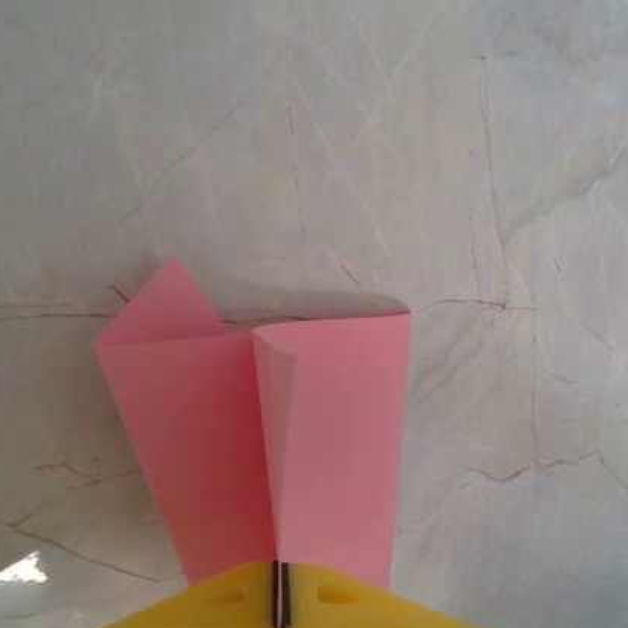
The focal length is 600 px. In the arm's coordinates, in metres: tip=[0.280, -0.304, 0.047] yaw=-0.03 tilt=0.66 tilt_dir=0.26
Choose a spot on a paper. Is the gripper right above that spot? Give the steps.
Paper: at (263, 431)
Where the gripper would land: (197, 524)
Gap right in the picture ≈ 0.015 m
Gap up in the picture ≈ 0.016 m
Picture right, in the arm's axes = (cos(yaw), sin(yaw)) = (cos(-0.03), sin(-0.03)) = (1.000, -0.030)
Picture up, in the arm's axes = (-sin(yaw), cos(yaw)) = (0.030, 1.000)
Move = gap right × picture right + gap up × picture up = 0.015 × (1.000, -0.030) + 0.016 × (0.030, 1.000) = (0.015, 0.016) m
Goal = tip + move = (0.280, -0.304) + (0.015, 0.016) = (0.295, -0.288) m
Distance to move = √(0.015² + 0.016²) = 0.022 m
Lined up (within 0.02 m)? 0.022 ≥ 0.02, so no
